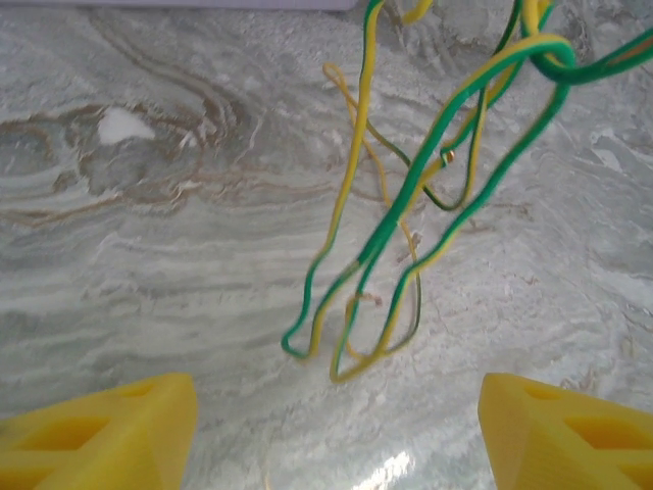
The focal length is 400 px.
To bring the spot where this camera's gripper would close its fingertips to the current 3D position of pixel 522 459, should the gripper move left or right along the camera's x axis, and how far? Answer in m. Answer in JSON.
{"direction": "right", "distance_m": 0.035}

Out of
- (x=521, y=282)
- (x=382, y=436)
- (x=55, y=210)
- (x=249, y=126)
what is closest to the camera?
(x=55, y=210)

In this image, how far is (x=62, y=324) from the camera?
5.51 inches

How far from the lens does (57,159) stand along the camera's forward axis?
15.7cm

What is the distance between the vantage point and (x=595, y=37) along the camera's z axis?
40.3 centimetres

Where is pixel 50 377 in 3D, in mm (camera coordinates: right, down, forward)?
(-95, 44, 134)

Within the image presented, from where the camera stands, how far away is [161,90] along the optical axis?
18.5 centimetres

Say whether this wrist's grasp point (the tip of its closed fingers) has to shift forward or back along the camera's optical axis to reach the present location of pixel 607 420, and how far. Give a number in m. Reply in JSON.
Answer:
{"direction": "back", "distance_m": 0.023}

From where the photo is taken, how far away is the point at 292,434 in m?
0.160

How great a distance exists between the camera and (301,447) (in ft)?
0.524

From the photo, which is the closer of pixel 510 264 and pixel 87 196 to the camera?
pixel 87 196

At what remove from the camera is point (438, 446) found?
185mm

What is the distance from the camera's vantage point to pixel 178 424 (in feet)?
0.280

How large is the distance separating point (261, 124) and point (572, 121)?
27.2cm

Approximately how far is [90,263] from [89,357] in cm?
3.5

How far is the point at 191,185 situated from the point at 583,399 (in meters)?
0.159

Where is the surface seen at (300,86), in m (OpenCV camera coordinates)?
(-0.017, -0.088, 0.220)

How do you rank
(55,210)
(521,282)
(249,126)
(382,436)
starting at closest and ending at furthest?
(55,210), (382,436), (249,126), (521,282)

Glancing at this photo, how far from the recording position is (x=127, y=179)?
0.165 m

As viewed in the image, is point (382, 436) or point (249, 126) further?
point (249, 126)

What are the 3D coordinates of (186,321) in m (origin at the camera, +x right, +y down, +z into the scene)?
(-0.057, 0.030, 0.157)

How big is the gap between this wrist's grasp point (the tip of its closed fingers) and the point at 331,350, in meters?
0.086

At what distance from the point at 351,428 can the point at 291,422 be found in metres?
0.027

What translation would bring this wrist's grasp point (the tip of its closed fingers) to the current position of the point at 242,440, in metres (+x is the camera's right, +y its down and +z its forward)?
(-0.035, 0.039, 0.059)

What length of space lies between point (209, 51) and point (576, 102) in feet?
1.016

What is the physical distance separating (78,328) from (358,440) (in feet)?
0.390
